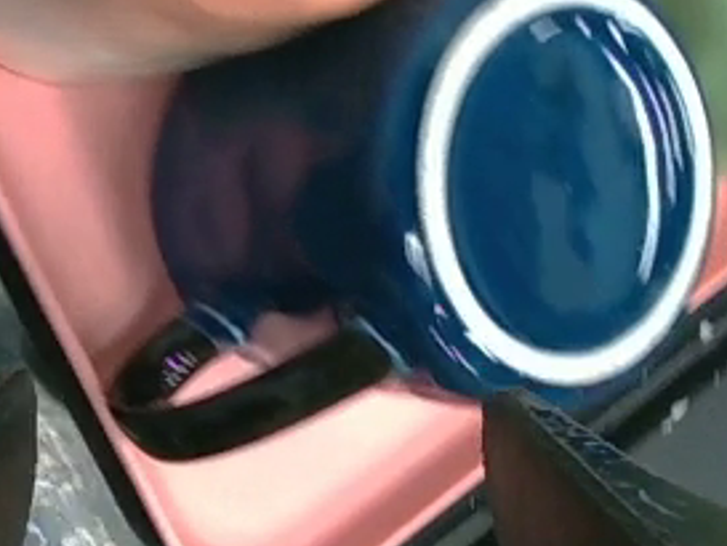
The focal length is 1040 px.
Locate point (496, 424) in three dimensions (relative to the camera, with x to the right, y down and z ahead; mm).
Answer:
(18, 21, 147)

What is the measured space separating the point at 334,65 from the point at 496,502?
77 millimetres

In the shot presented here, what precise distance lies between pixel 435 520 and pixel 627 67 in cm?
14.2

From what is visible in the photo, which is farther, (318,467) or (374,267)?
(318,467)

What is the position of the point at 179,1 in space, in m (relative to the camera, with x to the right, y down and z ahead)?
(-0.027, -0.039, 0.149)

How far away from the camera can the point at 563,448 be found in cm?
11.7

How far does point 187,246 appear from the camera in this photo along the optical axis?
0.719 ft

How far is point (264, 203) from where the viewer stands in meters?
0.19

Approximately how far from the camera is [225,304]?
0.713ft

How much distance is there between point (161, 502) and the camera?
0.23 meters

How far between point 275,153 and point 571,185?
0.172ft

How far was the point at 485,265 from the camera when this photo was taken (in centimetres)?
17.3

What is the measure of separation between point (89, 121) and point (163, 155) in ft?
0.06

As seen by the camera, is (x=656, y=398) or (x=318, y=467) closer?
(x=318, y=467)

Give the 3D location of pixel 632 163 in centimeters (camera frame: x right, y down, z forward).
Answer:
(4.8, -2.0, 19.3)

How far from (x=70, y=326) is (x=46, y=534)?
1.80 inches

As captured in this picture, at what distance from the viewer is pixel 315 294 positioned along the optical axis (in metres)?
0.19

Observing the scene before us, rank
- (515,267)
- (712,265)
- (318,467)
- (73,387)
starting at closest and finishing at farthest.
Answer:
(515,267) < (73,387) < (318,467) < (712,265)

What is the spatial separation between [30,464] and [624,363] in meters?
0.10

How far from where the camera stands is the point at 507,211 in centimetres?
17.6

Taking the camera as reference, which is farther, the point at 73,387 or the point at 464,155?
the point at 73,387

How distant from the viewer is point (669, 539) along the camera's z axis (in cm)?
9.1

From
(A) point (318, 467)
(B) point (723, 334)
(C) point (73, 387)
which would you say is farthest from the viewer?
(B) point (723, 334)
